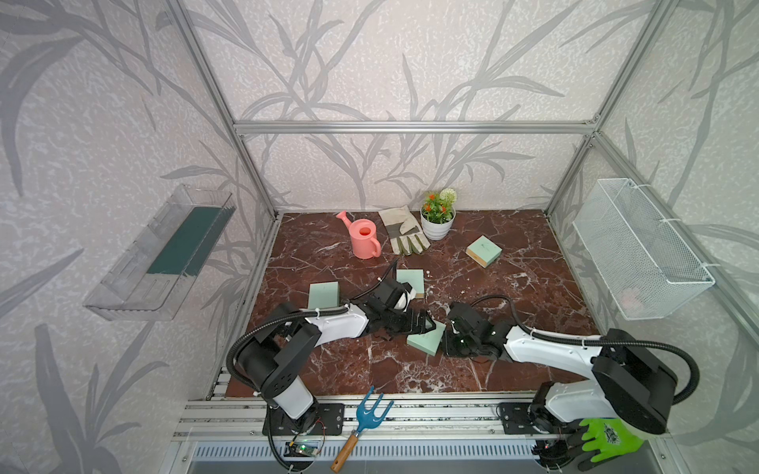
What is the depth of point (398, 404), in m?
0.784
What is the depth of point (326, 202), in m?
1.240
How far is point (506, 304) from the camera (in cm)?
96.6
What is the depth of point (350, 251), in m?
1.106
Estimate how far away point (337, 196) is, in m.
1.215
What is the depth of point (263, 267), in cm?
108.6
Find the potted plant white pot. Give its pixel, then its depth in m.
(438, 212), 1.023 m
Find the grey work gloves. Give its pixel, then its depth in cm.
(406, 238), 112.9 cm
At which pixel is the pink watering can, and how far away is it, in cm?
(365, 245), 102.3 cm
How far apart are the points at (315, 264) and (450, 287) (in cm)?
49.5
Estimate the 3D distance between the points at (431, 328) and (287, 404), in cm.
40.5
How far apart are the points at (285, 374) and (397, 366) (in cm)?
45.3
